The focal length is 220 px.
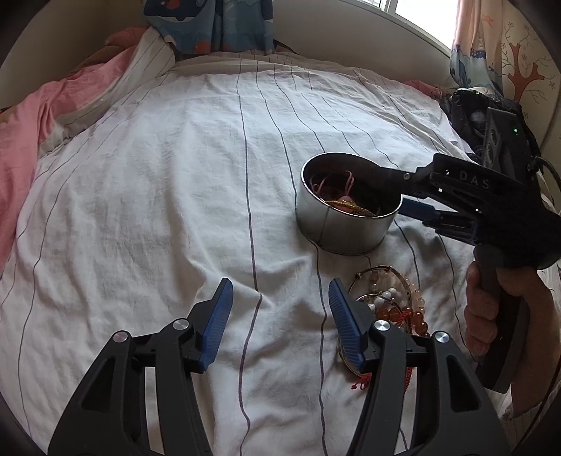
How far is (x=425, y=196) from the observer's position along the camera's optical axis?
0.140m

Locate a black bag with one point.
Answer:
[470, 105]

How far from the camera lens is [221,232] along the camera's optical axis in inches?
6.56

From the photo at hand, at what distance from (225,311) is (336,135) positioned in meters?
0.317

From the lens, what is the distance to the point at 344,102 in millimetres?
497

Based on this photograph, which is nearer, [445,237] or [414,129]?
[445,237]

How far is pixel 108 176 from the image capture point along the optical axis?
0.178 metres

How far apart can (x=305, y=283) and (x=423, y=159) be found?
35.4cm

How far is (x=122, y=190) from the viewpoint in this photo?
6.68 inches

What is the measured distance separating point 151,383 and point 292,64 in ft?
2.957

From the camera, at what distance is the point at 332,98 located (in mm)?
499

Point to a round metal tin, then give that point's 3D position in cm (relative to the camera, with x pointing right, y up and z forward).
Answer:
(337, 228), at (4.4, 0.0, 16.1)

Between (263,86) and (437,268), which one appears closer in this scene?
(437,268)

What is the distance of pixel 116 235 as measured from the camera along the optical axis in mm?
144

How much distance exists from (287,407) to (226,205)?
0.167 meters

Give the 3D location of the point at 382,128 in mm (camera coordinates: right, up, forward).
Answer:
(239, 232, 418)

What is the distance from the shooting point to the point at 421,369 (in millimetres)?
57

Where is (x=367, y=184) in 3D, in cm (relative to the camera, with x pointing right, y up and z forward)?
(8.8, 4.4, 19.9)

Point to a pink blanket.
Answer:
(32, 140)

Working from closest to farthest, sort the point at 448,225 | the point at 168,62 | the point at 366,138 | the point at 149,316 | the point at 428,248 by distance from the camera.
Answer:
1. the point at 149,316
2. the point at 448,225
3. the point at 428,248
4. the point at 366,138
5. the point at 168,62
